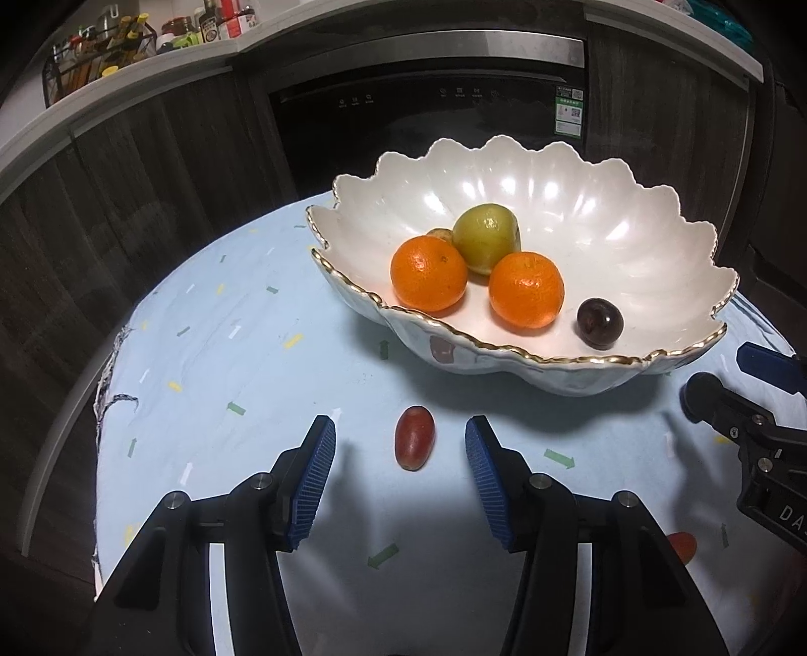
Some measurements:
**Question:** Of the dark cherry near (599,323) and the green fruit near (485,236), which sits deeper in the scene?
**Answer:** The green fruit is the farther one.

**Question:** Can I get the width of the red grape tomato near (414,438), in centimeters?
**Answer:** 1.9 cm, roughly.

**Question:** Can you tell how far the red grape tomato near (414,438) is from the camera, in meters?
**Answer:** Maybe 0.131 m.

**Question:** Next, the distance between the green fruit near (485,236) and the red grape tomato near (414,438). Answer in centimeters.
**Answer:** Approximately 12.2 cm.

